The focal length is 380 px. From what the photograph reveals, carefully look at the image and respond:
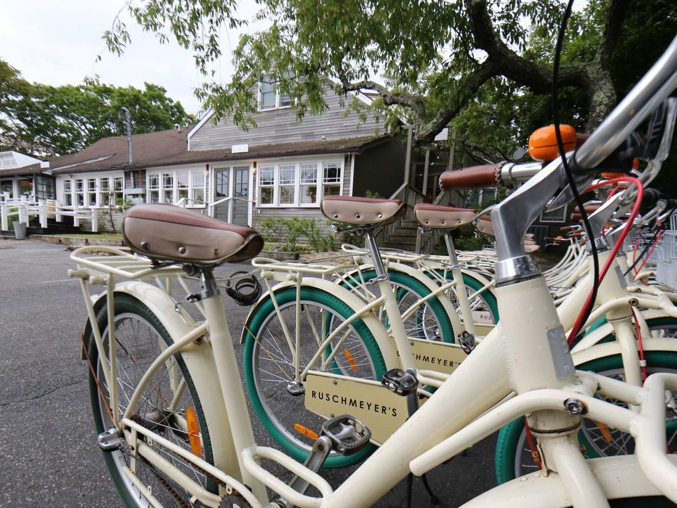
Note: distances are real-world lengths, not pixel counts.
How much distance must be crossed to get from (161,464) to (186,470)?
0.48 metres

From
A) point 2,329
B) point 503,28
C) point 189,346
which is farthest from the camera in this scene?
point 503,28

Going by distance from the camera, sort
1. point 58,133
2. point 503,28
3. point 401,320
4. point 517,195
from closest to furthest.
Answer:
point 517,195 → point 401,320 → point 503,28 → point 58,133

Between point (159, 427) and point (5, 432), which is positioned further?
point (5, 432)

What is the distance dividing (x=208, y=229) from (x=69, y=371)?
8.02 ft

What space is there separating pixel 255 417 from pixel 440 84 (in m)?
6.43

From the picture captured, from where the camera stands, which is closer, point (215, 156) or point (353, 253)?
point (353, 253)

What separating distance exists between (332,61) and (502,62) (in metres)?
2.93

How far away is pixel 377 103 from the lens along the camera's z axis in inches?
408

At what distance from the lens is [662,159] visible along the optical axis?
852 millimetres

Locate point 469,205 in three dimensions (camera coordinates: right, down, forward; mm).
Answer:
(4395, -1640, 12858)

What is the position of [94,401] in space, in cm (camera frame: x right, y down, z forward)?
(-109, 66, 170)

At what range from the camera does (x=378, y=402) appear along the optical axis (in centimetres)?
175

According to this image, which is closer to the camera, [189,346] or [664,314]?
[189,346]

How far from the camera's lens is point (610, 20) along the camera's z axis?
6.30 m

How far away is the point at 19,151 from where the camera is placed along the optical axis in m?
32.5

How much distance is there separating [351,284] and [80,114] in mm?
39684

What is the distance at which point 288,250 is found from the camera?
9037 mm

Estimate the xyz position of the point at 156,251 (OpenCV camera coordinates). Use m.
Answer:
(-0.54, -0.01, 1.13)

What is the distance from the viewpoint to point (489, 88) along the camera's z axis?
780 centimetres

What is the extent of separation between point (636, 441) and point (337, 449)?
84 centimetres

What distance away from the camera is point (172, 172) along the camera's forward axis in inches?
642

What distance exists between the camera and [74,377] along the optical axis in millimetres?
2674
